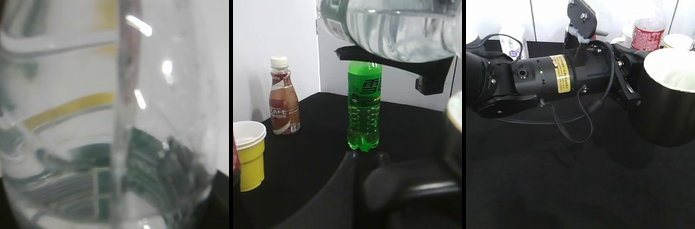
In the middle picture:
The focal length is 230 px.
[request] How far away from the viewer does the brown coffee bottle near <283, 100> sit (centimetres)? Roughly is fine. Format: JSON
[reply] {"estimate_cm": 48}
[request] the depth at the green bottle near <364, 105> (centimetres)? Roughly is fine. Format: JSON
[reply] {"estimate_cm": 42}
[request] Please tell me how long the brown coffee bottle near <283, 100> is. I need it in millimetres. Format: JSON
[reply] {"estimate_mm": 160}
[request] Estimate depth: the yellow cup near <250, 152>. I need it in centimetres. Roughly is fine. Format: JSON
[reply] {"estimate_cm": 33}
